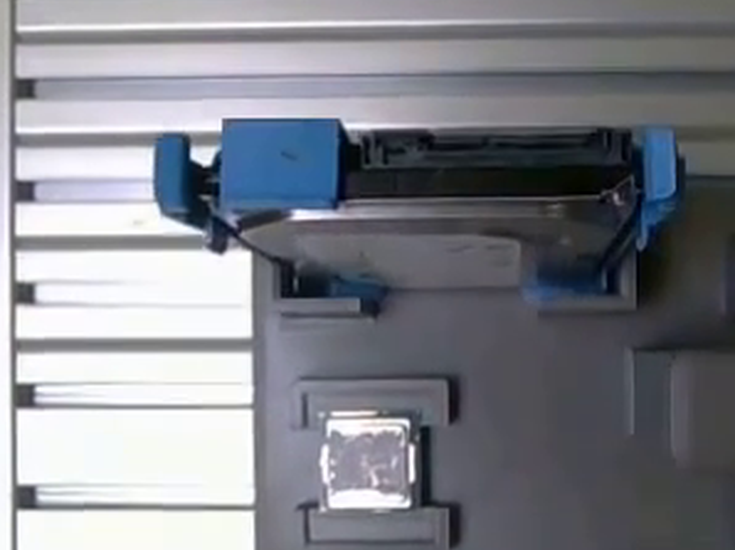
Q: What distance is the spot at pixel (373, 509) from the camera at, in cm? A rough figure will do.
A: 35 centimeters
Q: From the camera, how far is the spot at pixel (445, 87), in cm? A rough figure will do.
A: 38 centimeters
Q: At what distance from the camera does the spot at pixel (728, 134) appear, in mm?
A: 364 millimeters
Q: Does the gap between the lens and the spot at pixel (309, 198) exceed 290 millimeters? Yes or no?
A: no
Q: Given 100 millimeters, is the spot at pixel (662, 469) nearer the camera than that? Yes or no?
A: no
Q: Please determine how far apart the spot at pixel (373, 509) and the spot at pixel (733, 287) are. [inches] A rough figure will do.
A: 6 inches
